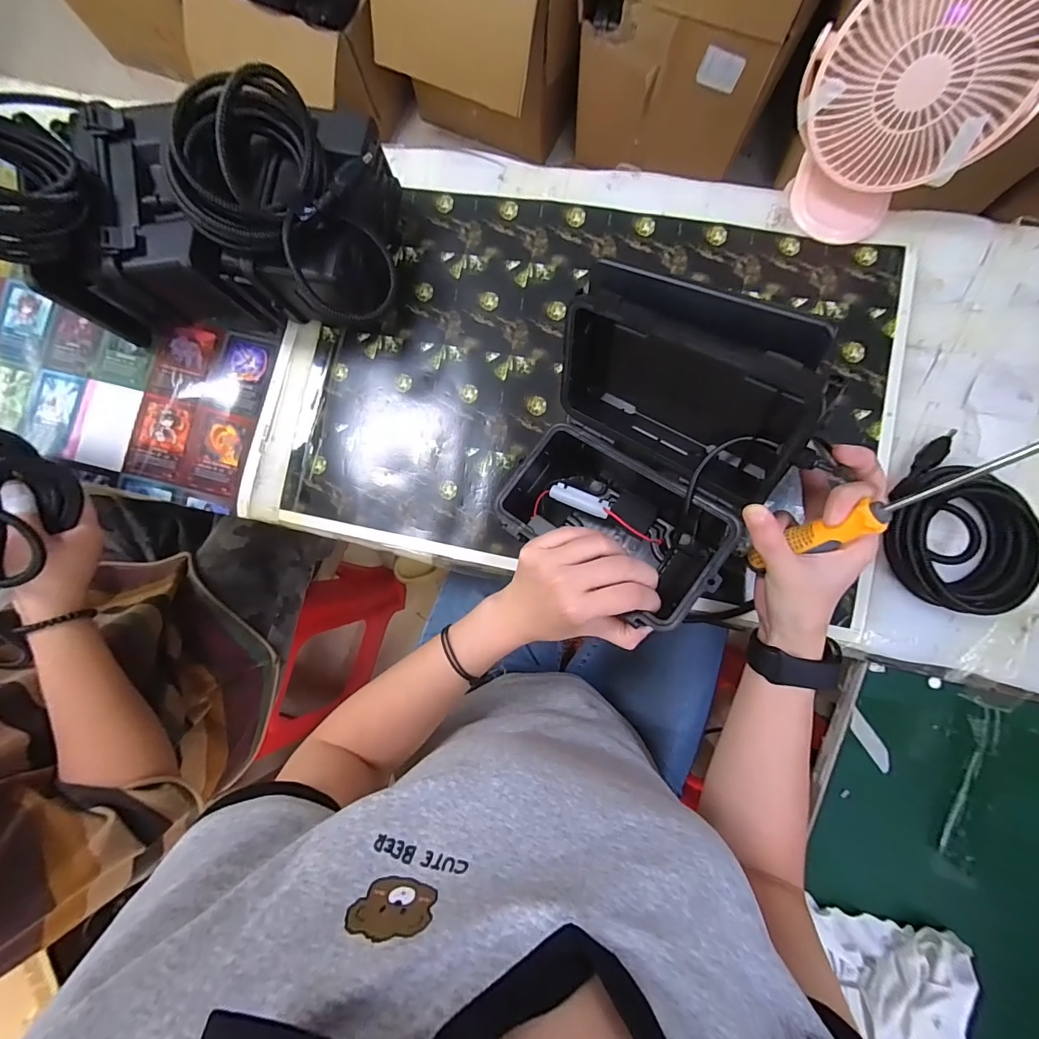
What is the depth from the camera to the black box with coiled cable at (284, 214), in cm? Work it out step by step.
Opposite edges: (176, 101), (393, 310)
Actual size parallel to the image plane ≈ 27.4 cm
Size in pixels = √((393 − 176)² + (310 − 101)²) = 301 px
Focal length ≈ 440 px
Distance = focal length × actual size ÷ size in pixels = 440 × 27.4 ÷ 301 = 40.1 cm
